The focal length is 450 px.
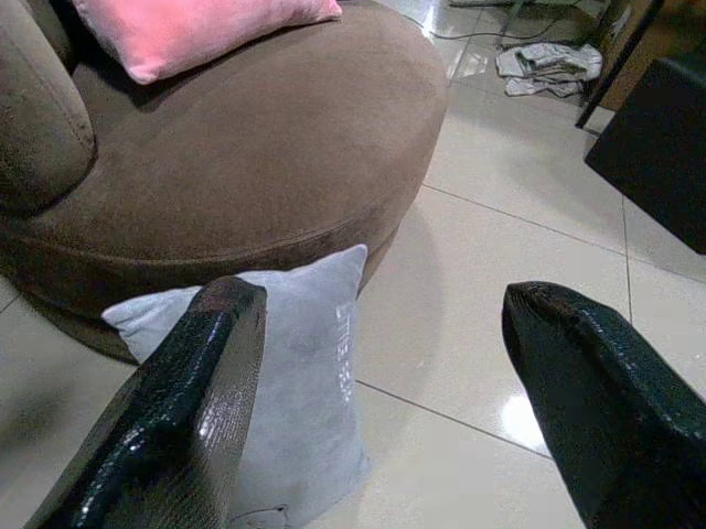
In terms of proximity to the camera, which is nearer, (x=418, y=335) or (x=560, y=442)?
(x=560, y=442)

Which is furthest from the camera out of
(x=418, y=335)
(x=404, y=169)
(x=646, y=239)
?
(x=646, y=239)

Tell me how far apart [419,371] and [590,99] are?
105.2cm

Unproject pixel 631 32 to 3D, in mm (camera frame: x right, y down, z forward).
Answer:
(792, -642, 1275)

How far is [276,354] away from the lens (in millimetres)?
445

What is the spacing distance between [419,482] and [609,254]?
702mm

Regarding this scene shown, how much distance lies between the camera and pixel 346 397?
0.532 m

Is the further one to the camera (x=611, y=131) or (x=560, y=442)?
(x=611, y=131)

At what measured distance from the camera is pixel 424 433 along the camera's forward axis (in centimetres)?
72.9

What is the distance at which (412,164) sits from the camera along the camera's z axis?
2.013 feet

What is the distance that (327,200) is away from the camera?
0.513 m

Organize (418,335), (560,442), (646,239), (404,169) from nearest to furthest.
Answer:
(560,442), (404,169), (418,335), (646,239)

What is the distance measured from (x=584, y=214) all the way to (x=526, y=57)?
66.3cm

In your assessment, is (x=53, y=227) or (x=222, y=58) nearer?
(x=53, y=227)

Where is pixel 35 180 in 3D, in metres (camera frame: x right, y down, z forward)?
(-0.306, -0.077, 0.437)

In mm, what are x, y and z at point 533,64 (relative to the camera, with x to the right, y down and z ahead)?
(590, -633, 1461)

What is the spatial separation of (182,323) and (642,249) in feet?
4.016

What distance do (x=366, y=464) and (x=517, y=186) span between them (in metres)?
0.793

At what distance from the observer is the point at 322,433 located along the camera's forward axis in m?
0.518

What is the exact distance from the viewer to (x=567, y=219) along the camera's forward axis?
1093 millimetres

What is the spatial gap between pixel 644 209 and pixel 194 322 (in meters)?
1.353

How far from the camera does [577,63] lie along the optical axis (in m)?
1.412

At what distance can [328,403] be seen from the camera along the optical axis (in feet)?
1.654
